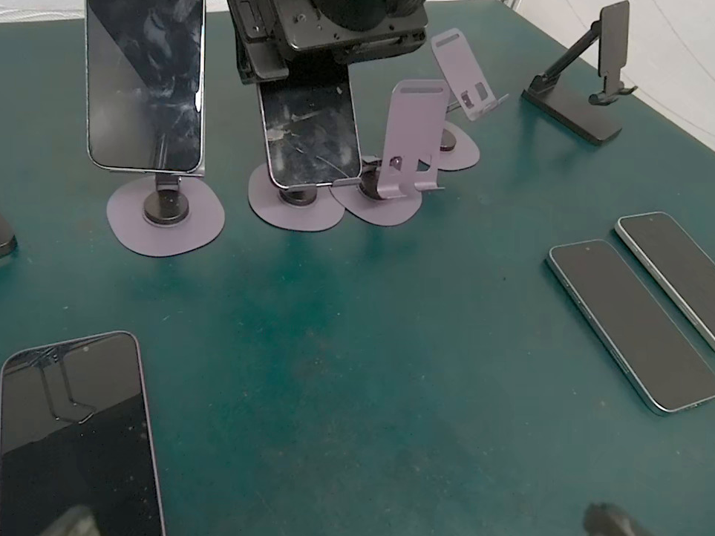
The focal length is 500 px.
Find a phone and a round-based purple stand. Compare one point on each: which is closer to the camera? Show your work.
Phone: at (74, 422), depth ≈ 27.2 cm
Round-based purple stand: at (321, 214), depth ≈ 41.9 cm
Compare the depths: 27.2 < 41.9
Answer: phone
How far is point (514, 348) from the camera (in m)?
0.370
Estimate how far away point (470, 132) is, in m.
0.554
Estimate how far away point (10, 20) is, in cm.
52.8
